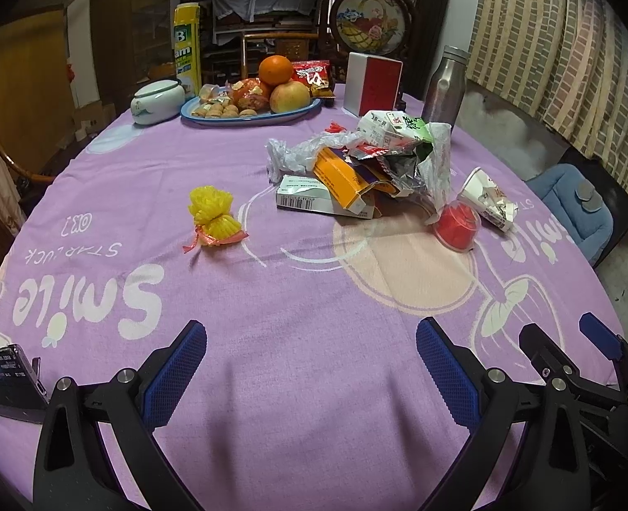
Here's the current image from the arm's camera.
Query: As seen in the photo, which lies farther from the camera: the white jar at (158,101) or the surface at (233,72)?
Result: the surface at (233,72)
Query: Tell which is farther away: the crushed paper cup at (488,198) or the yellow box at (188,49).
Result: the yellow box
Query: How far is the purple tablecloth at (295,299) from me, looking through this camera?
Result: ~19.7 cm
Query: The white jar at (158,101) is how far from the crushed paper cup at (488,198)?
Result: ~62.9 cm
Query: I need to know: is the fruit plate at (254,113) over 30 cm from the camera?
Result: yes
Query: In this photo, does the red-and-white box at (372,84) lie less than 100 cm from the point the shot was taken from?
Result: yes
Query: checking depth order, the red plastic cup at (457,226) or the surface at (233,99) nearer the camera?
Result: the red plastic cup at (457,226)
Query: Who is nearer to the camera, the surface at (107,200) or the surface at (414,156)?
Result: the surface at (414,156)
